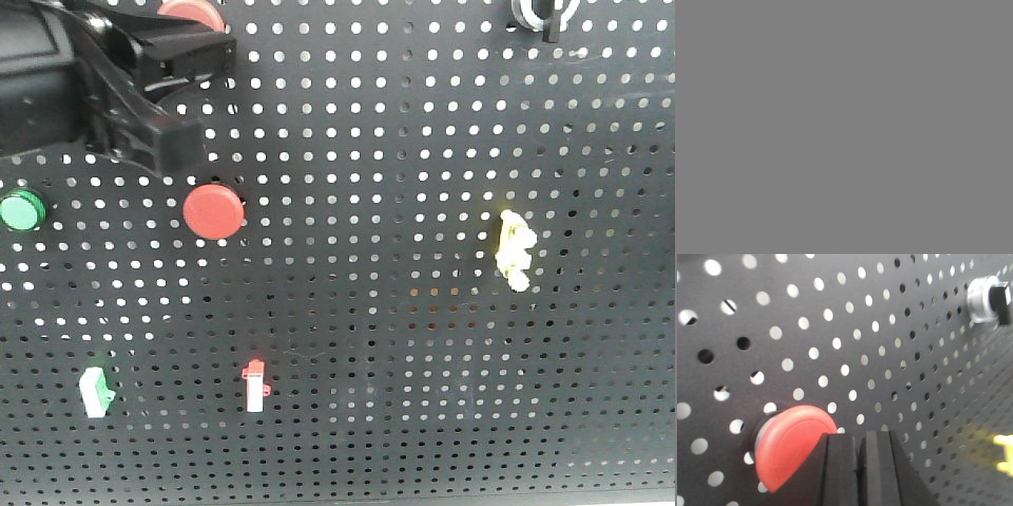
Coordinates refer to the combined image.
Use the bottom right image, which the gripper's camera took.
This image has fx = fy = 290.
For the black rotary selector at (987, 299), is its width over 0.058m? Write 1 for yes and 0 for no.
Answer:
0
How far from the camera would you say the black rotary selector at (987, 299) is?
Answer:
About 0.234m from the camera.
